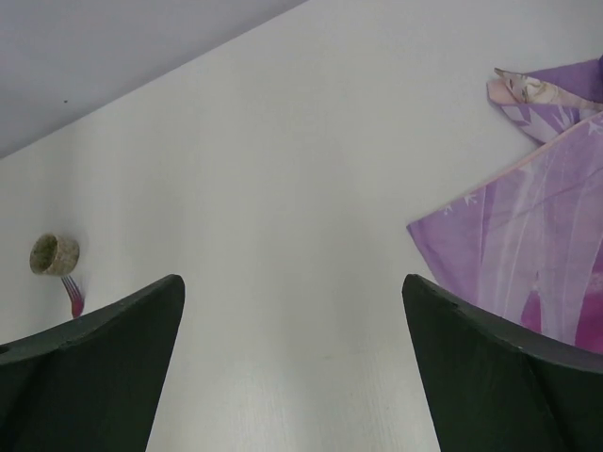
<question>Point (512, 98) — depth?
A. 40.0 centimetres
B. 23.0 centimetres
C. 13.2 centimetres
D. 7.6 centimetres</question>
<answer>A</answer>
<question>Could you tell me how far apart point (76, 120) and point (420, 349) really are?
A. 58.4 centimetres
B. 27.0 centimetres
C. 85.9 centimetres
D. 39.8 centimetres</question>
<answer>C</answer>
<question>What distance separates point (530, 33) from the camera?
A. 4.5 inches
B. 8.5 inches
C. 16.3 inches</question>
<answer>C</answer>
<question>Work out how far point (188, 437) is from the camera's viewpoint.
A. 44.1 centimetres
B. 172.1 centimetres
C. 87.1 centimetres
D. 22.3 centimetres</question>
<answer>A</answer>
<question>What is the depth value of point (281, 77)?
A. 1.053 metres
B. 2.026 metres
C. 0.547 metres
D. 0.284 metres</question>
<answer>C</answer>
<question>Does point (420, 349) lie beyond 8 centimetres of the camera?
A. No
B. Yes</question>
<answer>B</answer>
